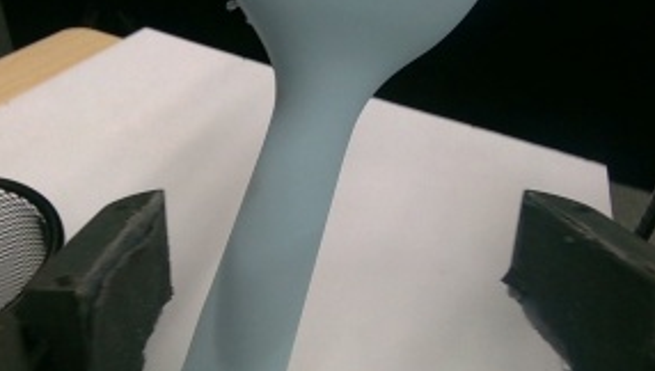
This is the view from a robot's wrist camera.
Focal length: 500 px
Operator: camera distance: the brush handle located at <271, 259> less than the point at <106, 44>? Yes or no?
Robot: yes
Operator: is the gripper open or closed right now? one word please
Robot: open
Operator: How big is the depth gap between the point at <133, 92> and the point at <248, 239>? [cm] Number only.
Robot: 32.9
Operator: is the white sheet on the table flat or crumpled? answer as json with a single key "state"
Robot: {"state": "flat"}
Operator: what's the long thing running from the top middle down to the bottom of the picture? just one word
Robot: handle
